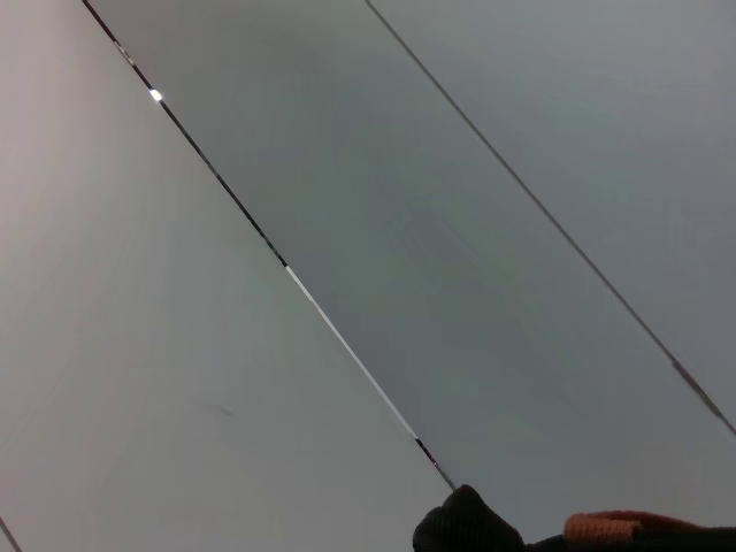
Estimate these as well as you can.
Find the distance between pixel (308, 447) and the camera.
About 31.2 inches
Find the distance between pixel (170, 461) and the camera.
About 29.6 inches
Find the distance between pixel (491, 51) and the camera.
About 18.5 inches
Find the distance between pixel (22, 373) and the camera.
About 29.3 inches
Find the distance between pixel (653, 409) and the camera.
About 20.4 inches
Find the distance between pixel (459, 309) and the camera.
About 25.1 inches
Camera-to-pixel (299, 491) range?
About 30.5 inches
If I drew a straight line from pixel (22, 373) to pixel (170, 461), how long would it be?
About 7.2 inches
